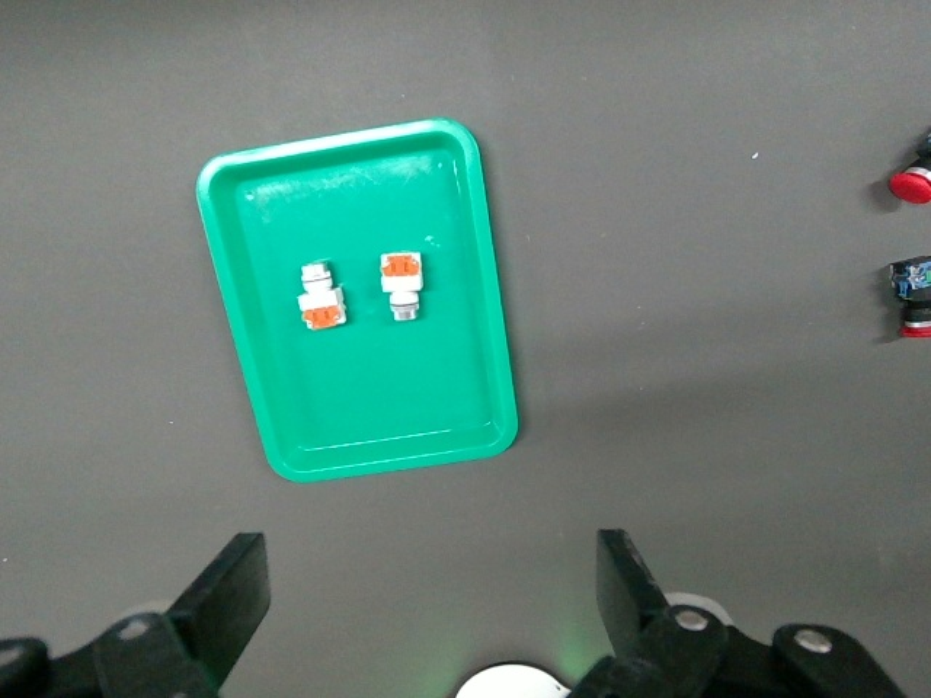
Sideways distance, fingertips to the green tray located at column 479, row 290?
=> Something like 1.9 cm to the right.
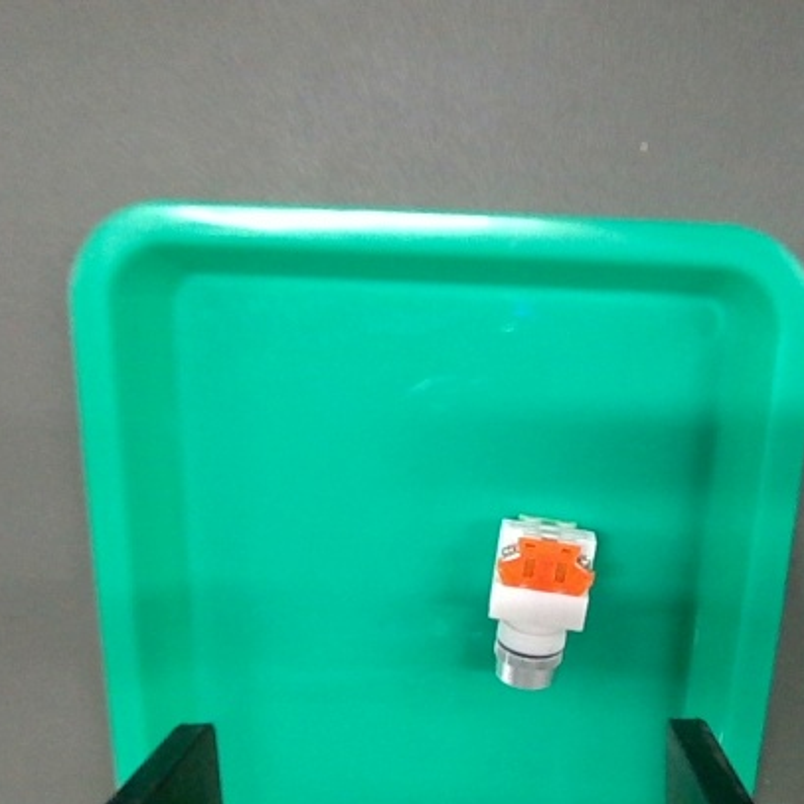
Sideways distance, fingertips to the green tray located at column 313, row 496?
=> Something like 6.3 cm to the left.
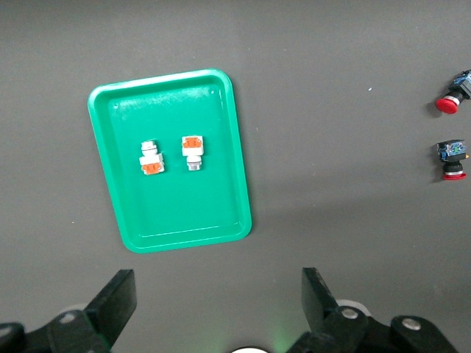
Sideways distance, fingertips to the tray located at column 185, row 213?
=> Something like 9.9 cm to the left.
